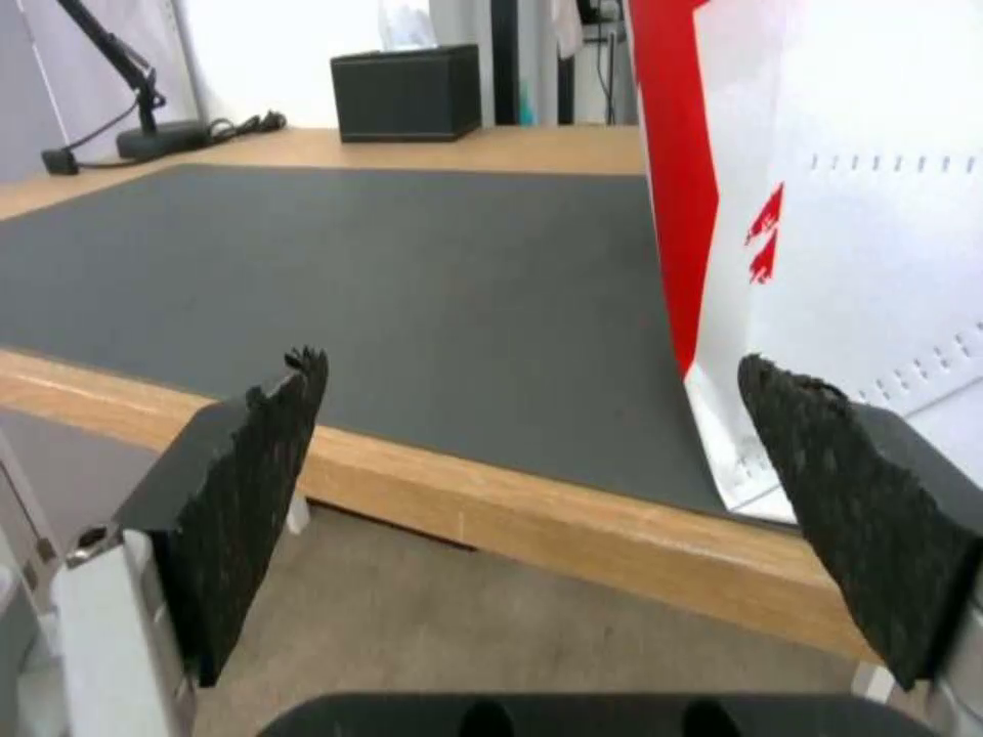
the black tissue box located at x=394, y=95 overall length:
22.1 centimetres.
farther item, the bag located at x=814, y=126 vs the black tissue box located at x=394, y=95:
The black tissue box.
